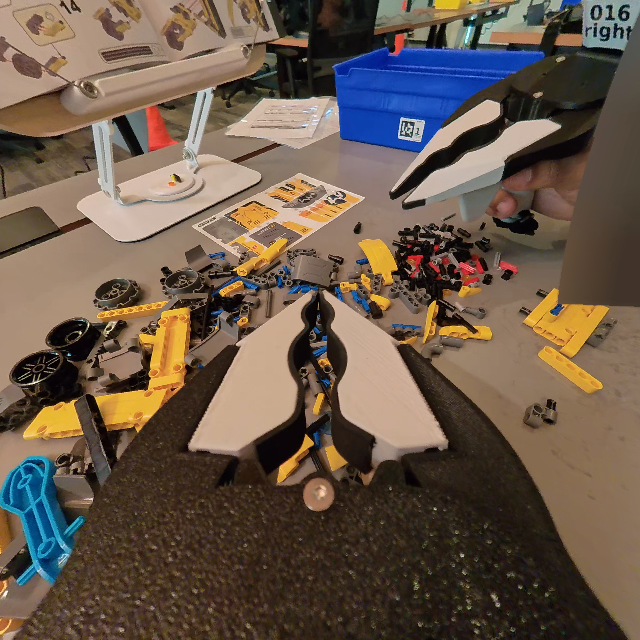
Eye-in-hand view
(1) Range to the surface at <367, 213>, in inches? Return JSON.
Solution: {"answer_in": 13.8}
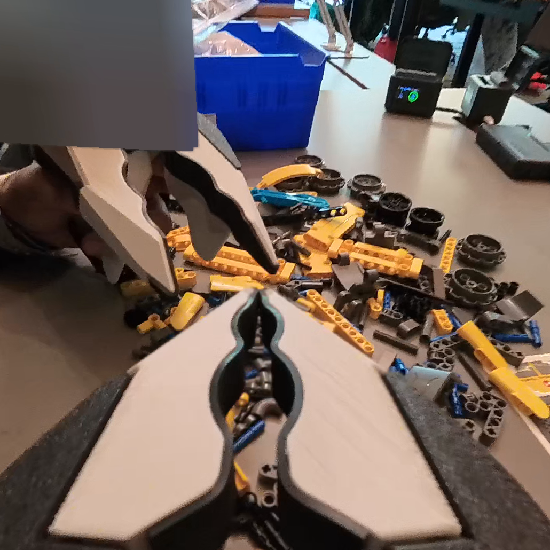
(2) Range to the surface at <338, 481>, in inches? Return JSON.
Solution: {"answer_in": 2.7}
